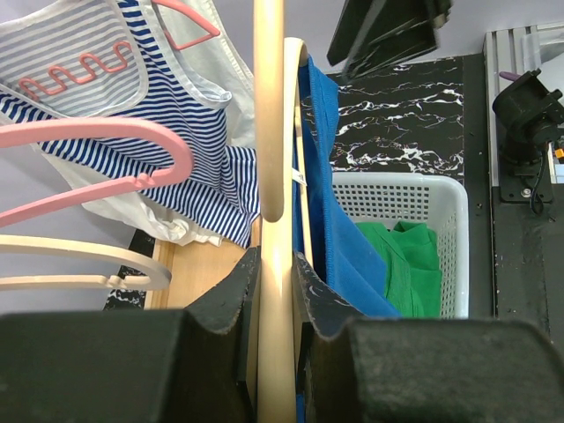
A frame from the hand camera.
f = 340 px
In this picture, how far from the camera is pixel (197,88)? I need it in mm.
Around 448 mm.
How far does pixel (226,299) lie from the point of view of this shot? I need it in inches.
Around 3.5 in.
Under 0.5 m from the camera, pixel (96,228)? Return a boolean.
False
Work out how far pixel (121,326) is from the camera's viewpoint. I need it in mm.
Around 33 mm.
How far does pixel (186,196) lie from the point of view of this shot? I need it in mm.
Around 638 mm.
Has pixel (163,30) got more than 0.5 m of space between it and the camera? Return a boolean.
False
